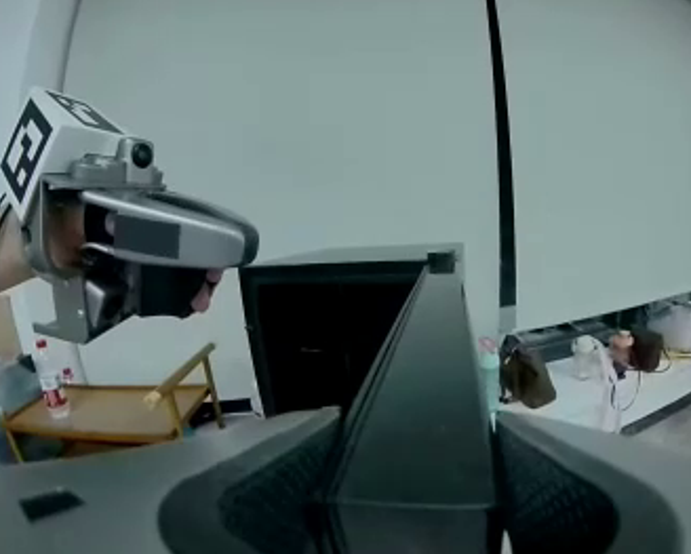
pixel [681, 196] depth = 43.4 in
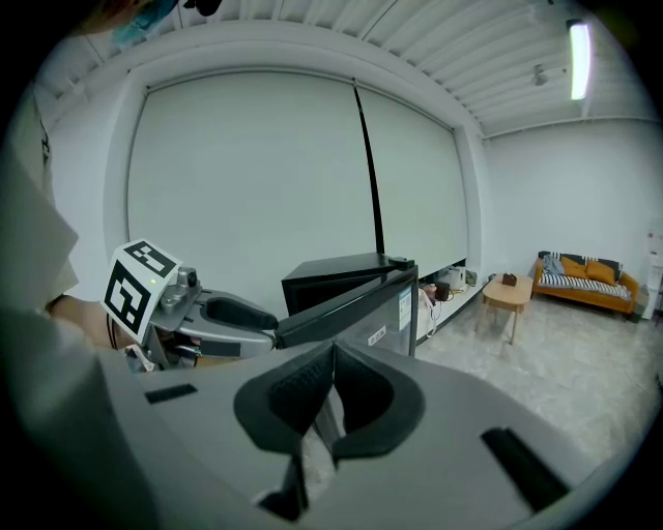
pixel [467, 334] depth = 52.8 in
